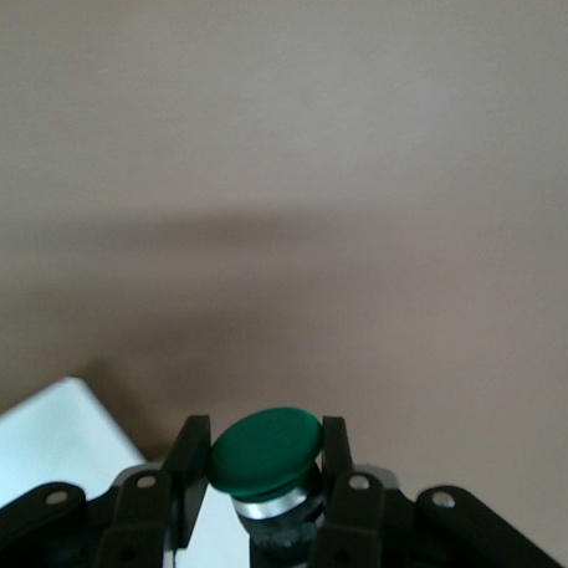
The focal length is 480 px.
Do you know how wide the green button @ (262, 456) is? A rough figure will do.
4 cm.
